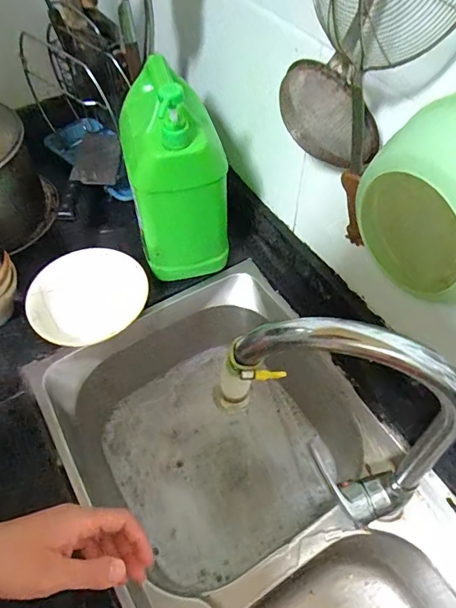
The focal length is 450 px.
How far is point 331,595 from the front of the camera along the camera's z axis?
24.97 inches

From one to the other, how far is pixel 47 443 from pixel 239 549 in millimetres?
320

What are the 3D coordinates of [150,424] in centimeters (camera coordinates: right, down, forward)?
(-13.6, 21.1, 79.3)

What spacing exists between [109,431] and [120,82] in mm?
742

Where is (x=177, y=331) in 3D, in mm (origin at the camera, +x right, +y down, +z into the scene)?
(-87, 47, 777)

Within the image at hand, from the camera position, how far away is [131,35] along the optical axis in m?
0.71

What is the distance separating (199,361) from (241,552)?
0.32 metres

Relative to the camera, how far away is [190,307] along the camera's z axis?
75.7 cm

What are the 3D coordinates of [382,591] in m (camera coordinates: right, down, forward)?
(0.214, 0.398, 0.630)

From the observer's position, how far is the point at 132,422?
2.620 feet

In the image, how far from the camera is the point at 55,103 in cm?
99.8

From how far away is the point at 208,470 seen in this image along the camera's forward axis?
29.44 inches

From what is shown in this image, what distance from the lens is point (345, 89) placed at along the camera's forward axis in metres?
0.43

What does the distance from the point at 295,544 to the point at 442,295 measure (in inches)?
14.20

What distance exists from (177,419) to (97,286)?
266mm

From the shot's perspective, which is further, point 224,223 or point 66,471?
point 224,223

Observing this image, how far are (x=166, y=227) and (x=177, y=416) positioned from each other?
0.34 m

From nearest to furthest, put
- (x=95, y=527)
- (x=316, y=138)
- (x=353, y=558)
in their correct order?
(x=95, y=527), (x=316, y=138), (x=353, y=558)

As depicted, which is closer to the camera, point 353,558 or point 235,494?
point 353,558

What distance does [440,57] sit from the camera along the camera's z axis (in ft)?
1.25

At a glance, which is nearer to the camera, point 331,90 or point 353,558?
point 331,90

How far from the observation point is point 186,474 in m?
0.75

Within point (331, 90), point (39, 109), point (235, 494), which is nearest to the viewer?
point (331, 90)
